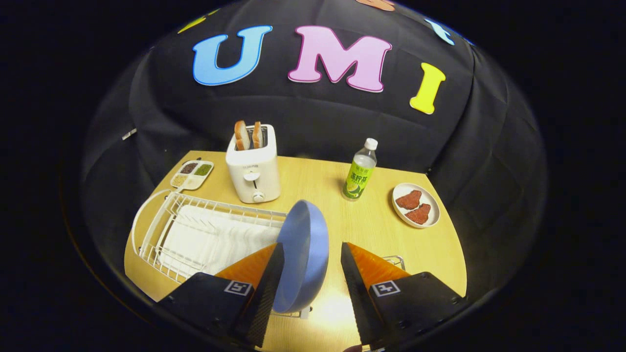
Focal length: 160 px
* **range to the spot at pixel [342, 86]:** 18.0 inches
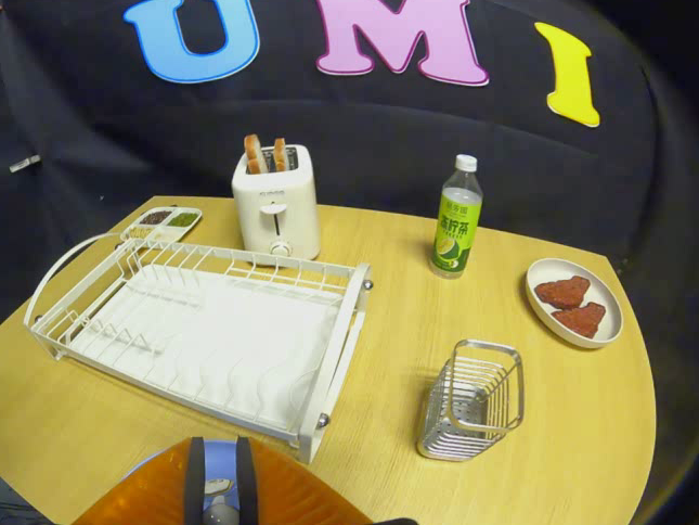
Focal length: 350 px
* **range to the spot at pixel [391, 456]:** 12.1 inches
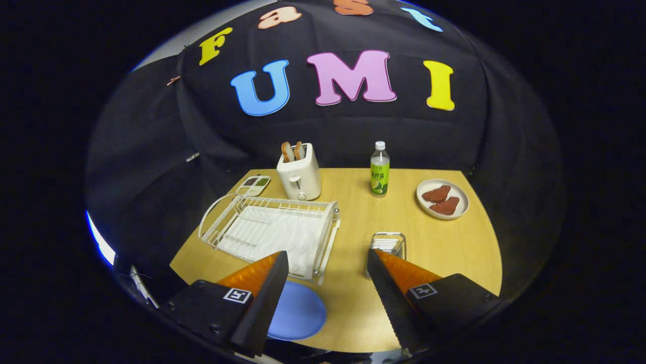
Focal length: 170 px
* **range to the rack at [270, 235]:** 18.4 inches
